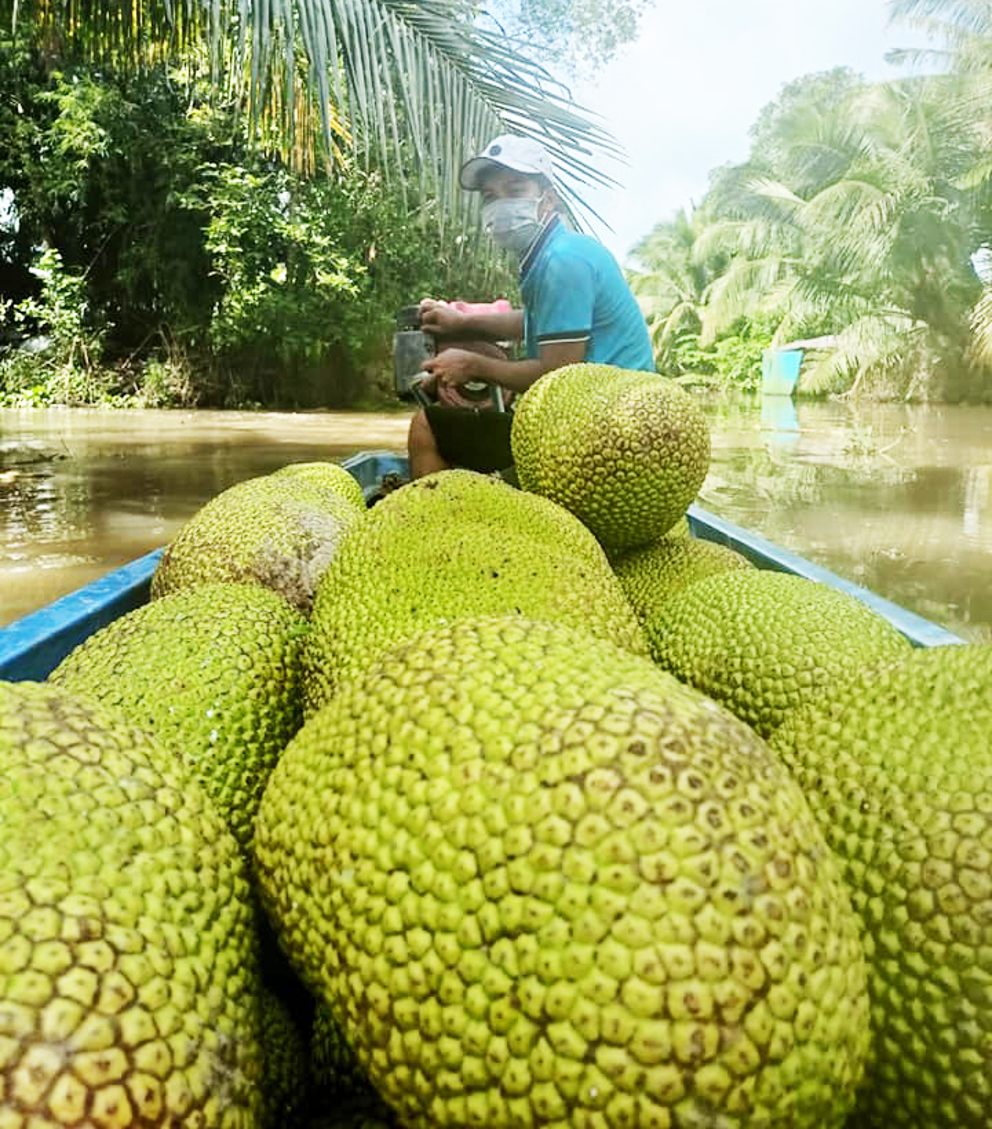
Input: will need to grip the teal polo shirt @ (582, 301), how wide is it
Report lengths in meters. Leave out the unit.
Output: 0.44
